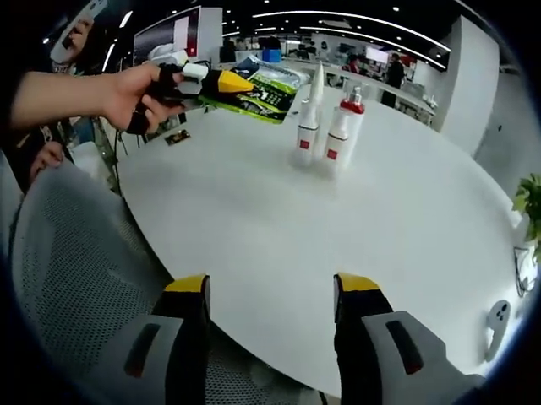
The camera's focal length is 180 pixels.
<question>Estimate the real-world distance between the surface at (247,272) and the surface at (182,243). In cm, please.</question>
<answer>Roughly 9.3 cm in a straight line.</answer>
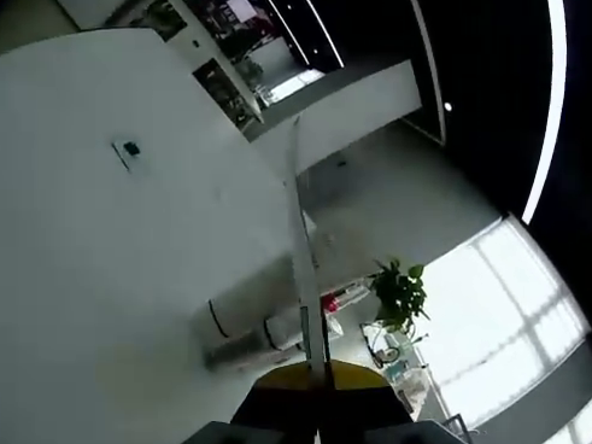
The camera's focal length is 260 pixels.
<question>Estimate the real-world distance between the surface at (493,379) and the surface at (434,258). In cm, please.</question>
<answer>Roughly 142.2 cm in a straight line.</answer>
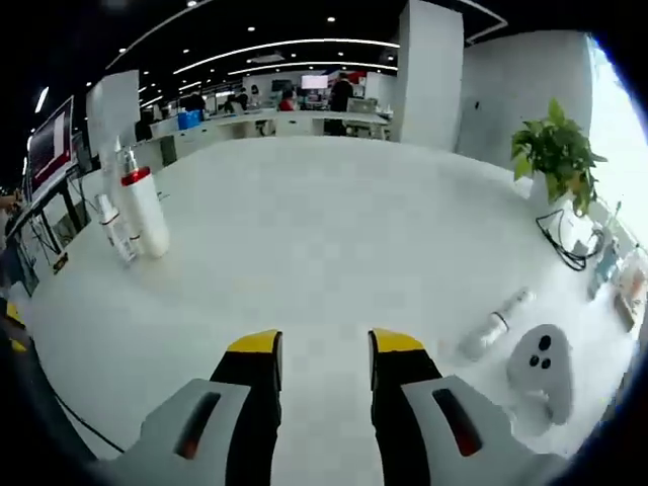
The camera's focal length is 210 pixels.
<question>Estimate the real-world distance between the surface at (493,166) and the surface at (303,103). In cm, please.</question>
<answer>Roughly 451.4 cm in a straight line.</answer>
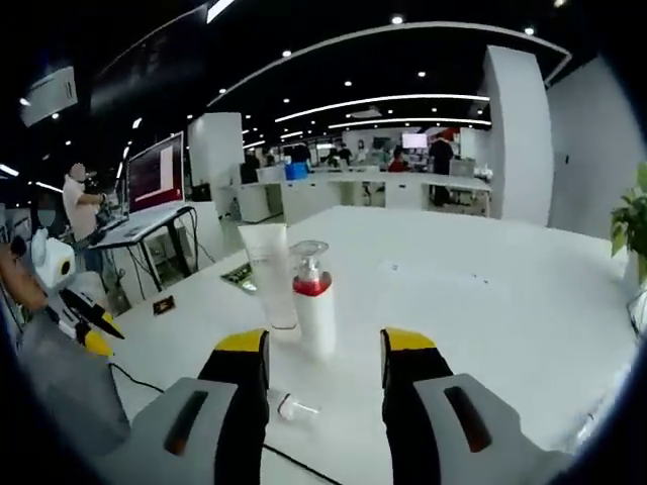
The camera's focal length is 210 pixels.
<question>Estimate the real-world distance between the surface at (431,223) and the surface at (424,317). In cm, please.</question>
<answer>Roughly 54.1 cm in a straight line.</answer>
